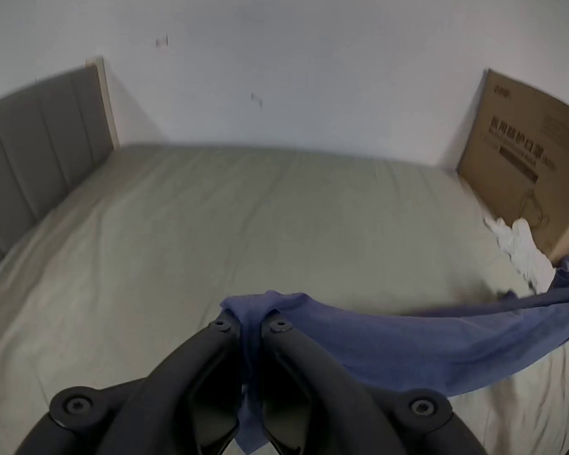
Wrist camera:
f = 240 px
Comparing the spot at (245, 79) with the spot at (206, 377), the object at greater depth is the spot at (245, 79).
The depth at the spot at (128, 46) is 54.5 cm.
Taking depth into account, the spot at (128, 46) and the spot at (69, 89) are 27.6 cm apart.
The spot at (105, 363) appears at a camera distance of 23.4 cm.
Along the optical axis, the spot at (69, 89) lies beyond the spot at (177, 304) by 9.7 cm.
